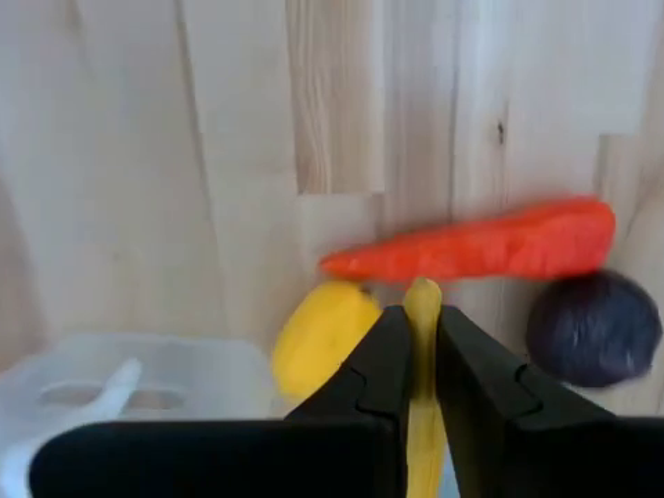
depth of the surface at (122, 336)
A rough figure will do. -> about 25 cm
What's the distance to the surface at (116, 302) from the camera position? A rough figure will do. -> about 25 cm
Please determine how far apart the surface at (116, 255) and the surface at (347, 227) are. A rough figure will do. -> about 12 cm
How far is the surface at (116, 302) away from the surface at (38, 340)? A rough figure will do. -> about 5 cm
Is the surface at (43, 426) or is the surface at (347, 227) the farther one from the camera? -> the surface at (43, 426)
